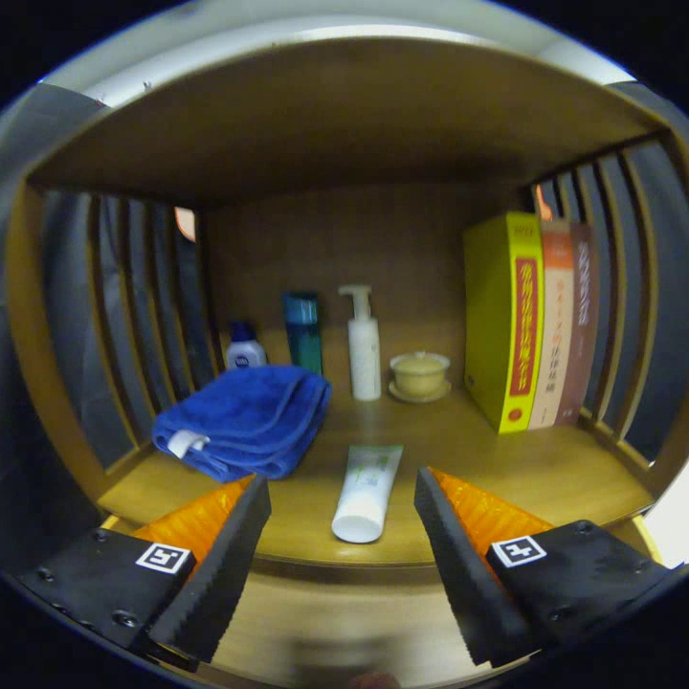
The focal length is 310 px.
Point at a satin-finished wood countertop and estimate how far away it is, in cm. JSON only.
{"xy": [534, 469], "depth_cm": 25.0}
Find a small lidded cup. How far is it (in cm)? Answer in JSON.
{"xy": [420, 373], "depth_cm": 41.6}
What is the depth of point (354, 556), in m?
0.185
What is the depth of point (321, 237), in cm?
44.5
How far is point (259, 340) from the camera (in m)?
0.515
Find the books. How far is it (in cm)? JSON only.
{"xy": [529, 321], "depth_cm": 28.5}
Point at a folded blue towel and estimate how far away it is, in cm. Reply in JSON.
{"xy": [248, 421], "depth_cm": 28.8}
